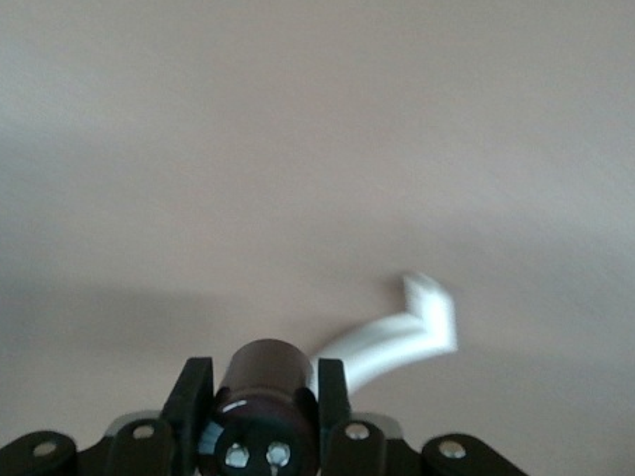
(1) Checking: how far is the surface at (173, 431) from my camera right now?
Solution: 12.3 centimetres from the camera.
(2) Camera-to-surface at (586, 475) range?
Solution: About 26.9 centimetres.
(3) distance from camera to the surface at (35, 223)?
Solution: It's roughly 23.4 centimetres from the lens.
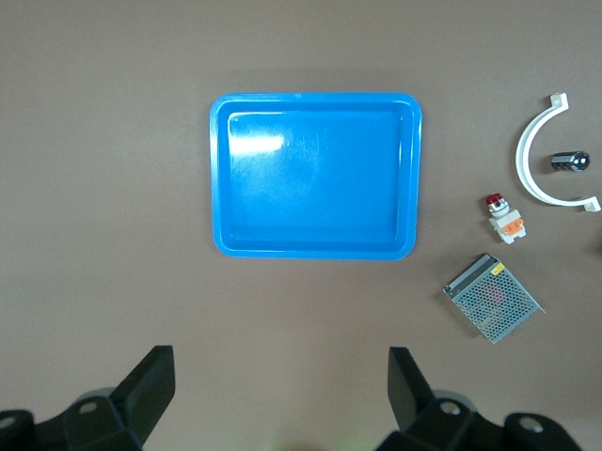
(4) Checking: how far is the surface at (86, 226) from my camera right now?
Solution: 64.8 centimetres from the camera.
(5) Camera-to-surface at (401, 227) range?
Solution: About 60.8 centimetres.
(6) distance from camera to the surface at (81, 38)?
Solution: It's roughly 59.5 centimetres from the lens.
